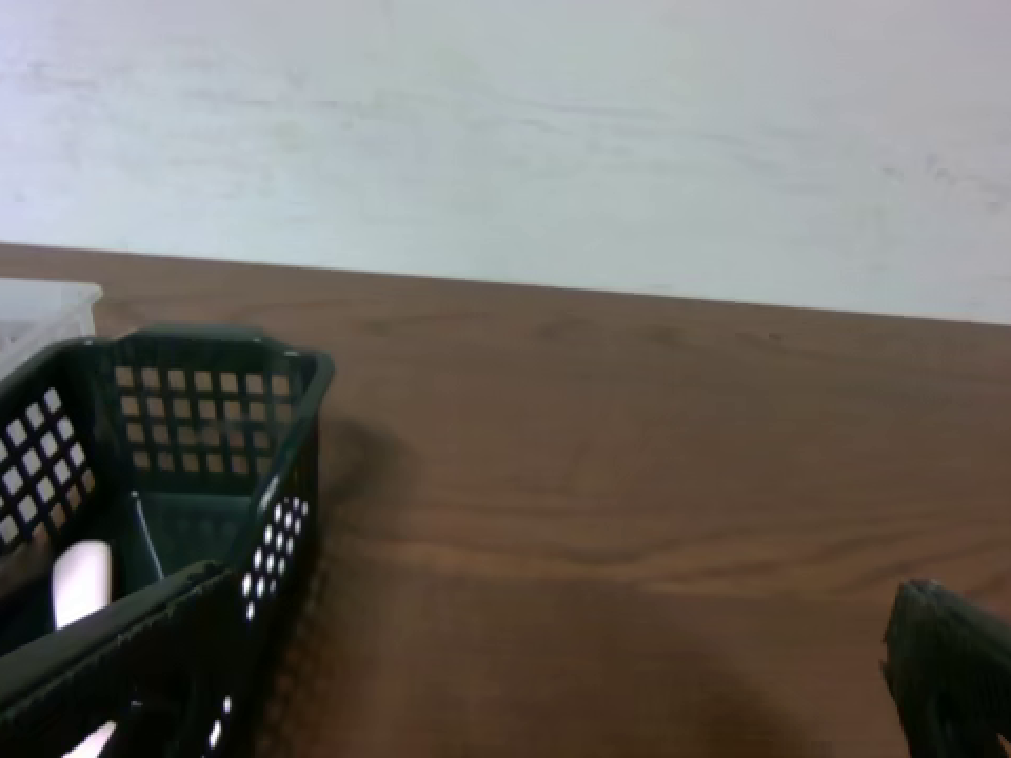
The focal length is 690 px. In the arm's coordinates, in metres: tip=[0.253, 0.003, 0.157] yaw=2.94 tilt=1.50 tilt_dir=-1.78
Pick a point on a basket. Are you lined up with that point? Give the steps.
Basket: pixel (137, 445)
Going straight down, the gripper lands: below the image
Error right in the image ≈ -0.203 m
Error up in the image ≈ 0.205 m
Image right, in the arm's axes = (cos(yaw), sin(yaw)) = (cos(2.94), sin(2.94)) = (-0.980, 0.200)
Image up, in the arm's axes = (-sin(yaw), cos(yaw)) = (-0.200, -0.980)
Move = error right · image right + error up · image up = -0.203 · (-0.980, 0.200) + 0.205 · (-0.200, -0.980) = (0.158, -0.241) m
Target = tip + move = (0.253, 0.003) + (0.158, -0.241) = (0.411, -0.238) m
Length of the move = √(0.158² + (-0.241)²) = 0.288 m
Lined up (within 0.02 m)? 0.288 ≥ 0.02, so no
